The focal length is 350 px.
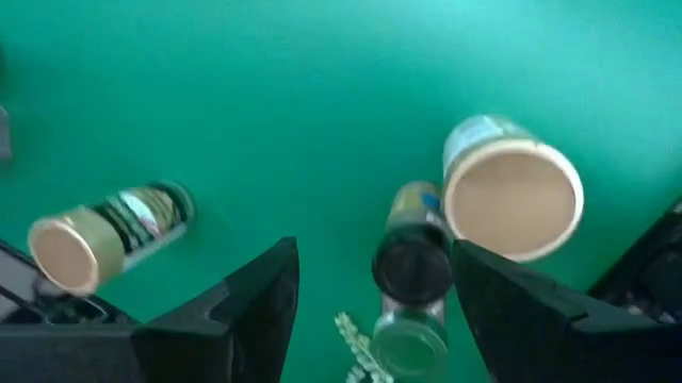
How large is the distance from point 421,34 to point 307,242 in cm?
19.3

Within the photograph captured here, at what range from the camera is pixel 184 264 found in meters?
0.364

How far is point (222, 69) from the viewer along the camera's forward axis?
28.1cm

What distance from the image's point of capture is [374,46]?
0.244 m

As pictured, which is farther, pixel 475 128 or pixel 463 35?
pixel 463 35

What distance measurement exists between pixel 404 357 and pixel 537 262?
0.466 feet

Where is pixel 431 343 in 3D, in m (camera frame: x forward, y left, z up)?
(0.183, -0.045, -0.080)

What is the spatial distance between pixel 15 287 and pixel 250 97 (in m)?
0.446

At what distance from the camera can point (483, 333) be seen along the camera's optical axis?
0.086 meters

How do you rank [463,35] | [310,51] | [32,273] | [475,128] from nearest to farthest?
[475,128] → [463,35] → [310,51] → [32,273]

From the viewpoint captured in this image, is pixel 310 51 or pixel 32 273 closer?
pixel 310 51

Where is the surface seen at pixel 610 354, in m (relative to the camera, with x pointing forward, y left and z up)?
(0.050, -0.039, -0.024)

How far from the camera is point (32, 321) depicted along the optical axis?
432 millimetres

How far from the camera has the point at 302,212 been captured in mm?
305

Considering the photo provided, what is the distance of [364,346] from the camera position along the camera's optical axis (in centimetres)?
32.5

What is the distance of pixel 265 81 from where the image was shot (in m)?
0.274

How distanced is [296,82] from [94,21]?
19.5 centimetres

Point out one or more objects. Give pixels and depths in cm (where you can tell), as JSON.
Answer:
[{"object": "tan-lidded jar", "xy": [512, 192], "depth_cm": 14.4}, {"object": "clear jar", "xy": [400, 346]}, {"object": "dark-lidded jar", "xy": [410, 265], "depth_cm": 17.7}]
